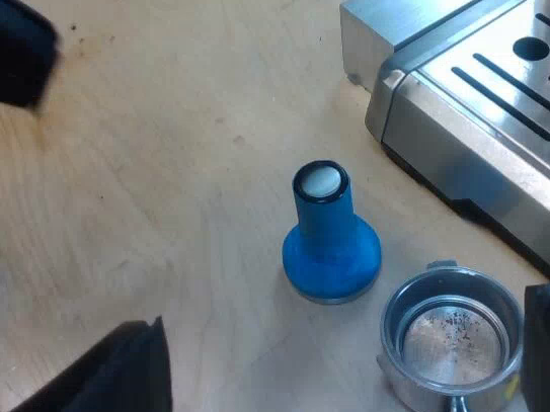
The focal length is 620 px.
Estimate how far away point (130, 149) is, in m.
0.381
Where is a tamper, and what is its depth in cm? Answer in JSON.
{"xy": [329, 244], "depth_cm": 28.7}
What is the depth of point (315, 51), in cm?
42.4
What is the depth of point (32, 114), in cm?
40.5
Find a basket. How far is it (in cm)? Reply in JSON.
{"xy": [453, 342], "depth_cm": 27.7}
